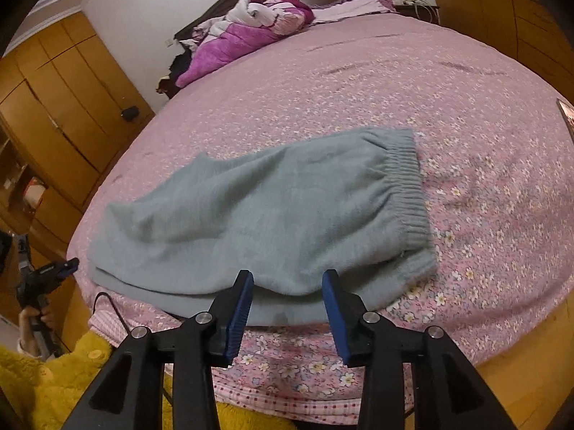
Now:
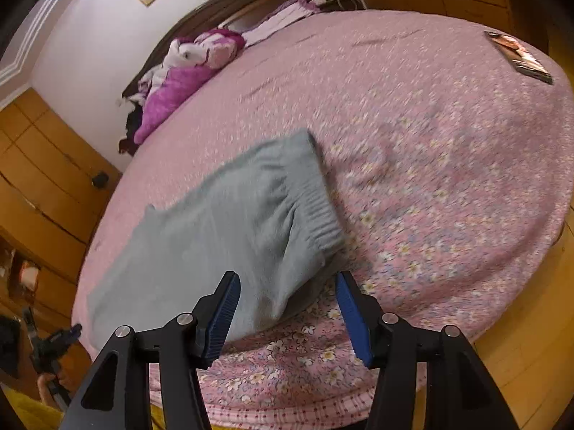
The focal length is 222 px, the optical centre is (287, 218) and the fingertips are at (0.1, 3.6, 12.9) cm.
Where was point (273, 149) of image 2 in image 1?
[377, 131]
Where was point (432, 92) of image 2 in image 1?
[512, 142]
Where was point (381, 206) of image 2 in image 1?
[460, 231]
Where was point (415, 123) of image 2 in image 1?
[497, 166]
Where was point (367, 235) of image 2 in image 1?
[447, 252]
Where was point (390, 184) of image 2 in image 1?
[468, 213]
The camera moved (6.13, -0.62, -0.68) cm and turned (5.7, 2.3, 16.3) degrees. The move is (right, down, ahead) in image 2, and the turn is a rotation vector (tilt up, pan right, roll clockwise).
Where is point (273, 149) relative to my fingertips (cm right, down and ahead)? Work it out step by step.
Match in image 1: (377, 131)
Lens distortion: too large to triangulate
Depth ≈ 20.6 cm
Right of the camera ≈ -1.3 cm
Down from the camera ≈ -6.7 cm
From the fingertips = (right, down, depth) - fingertips = (-1.3, -6.7, 20.6) - (0.1, 3.6, 12.9) = (-1.4, -10.3, 7.7) cm
Between the fingers? no
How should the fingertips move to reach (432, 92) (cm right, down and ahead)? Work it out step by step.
Match in image 1: (512, 142)
Lens distortion: too large to triangulate
Depth ≈ 15.9 cm
Right of the camera ≈ 14.6 cm
Down from the camera ≈ -12.7 cm
From the fingertips = (right, down, depth) - fingertips = (14.6, -12.7, 15.9) - (0.1, 3.6, 12.9) = (14.5, -16.3, 3.0) cm
Between the fingers? no
